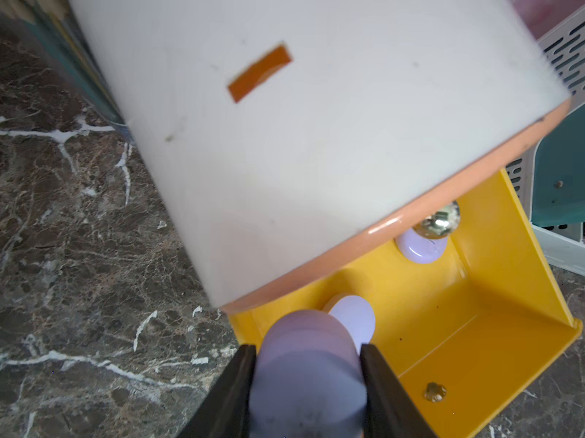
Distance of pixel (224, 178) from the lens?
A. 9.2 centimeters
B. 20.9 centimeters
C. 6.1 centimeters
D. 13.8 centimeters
A.
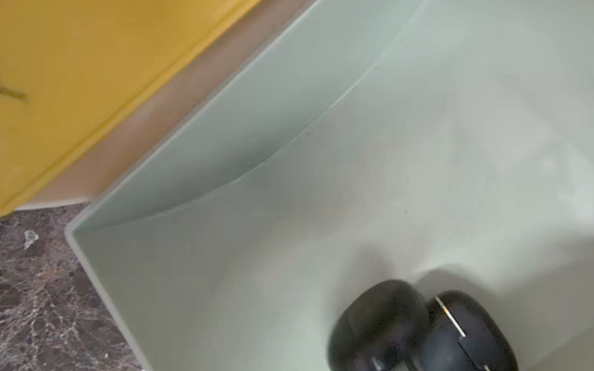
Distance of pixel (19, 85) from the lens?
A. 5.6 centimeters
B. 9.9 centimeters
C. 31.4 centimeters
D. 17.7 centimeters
B.
